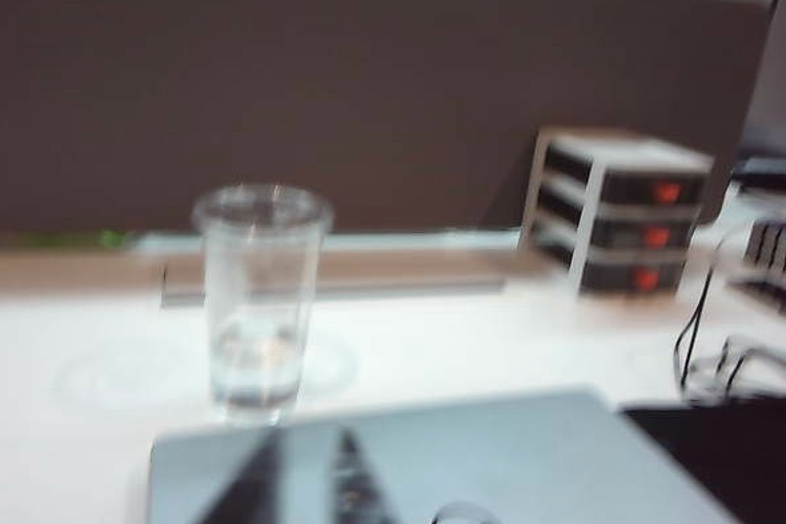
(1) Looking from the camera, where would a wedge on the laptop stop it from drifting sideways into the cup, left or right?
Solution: left
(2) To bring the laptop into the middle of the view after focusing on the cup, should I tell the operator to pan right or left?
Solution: right
